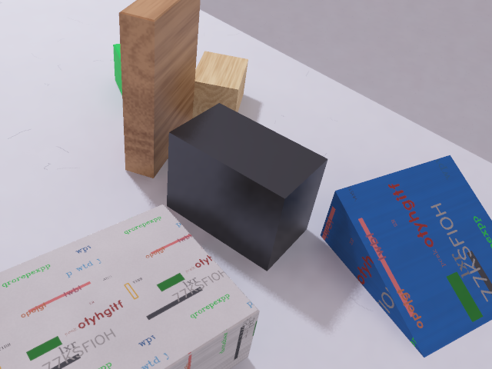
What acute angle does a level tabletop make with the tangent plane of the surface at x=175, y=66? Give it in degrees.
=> 90
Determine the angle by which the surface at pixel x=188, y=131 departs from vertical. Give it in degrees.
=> 90
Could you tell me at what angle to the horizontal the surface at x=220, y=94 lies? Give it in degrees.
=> 90
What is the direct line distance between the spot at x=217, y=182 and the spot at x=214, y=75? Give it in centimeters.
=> 14.8
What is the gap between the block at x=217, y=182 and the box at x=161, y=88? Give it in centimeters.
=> 2.6
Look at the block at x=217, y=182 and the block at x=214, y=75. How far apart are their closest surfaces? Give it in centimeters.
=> 6.7
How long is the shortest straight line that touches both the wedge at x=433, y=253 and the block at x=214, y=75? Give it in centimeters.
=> 13.6
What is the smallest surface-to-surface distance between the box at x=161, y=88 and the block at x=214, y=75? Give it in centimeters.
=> 1.0
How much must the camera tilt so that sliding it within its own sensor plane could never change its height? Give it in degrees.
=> 49
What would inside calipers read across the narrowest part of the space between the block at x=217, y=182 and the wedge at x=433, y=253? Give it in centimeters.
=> 1.0
